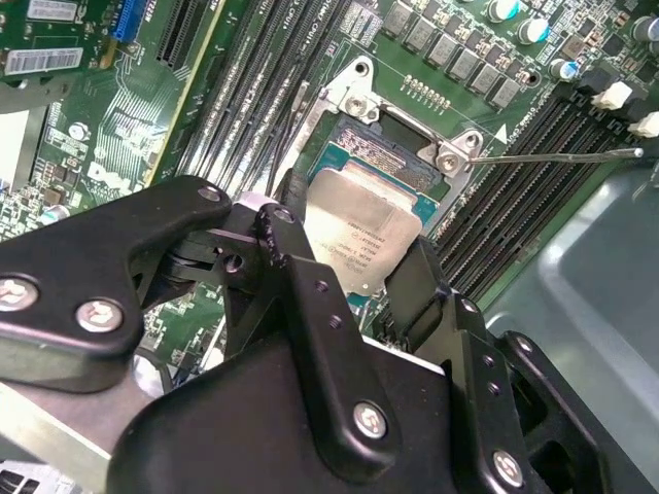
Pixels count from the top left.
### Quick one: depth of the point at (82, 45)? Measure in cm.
14

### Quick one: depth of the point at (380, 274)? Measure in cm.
15

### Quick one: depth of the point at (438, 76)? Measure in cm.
17

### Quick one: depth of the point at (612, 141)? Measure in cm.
17

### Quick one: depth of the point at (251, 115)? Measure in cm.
17

